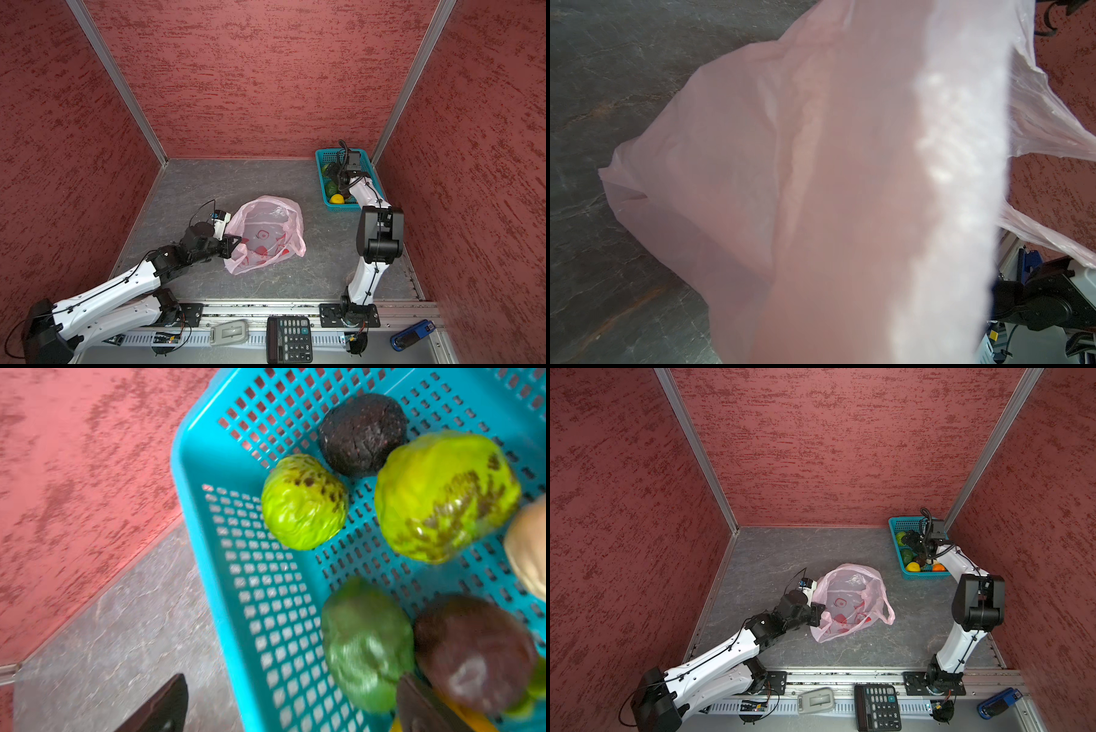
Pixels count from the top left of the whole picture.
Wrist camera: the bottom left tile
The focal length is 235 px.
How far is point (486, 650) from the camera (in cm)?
12.1
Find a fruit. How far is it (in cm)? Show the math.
Pixel: (444, 495)
Opposite edges: (411, 441), (472, 542)
Apparent span = sqrt((472 - 411)^2 + (542 - 441)^2) = 118 px
Real span ≈ 6.8 cm
Depth = focal length * real span / apparent span = 235 * 6.8 / 118 = 13.5 cm
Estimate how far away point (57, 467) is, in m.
0.242
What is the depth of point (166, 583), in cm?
35.1
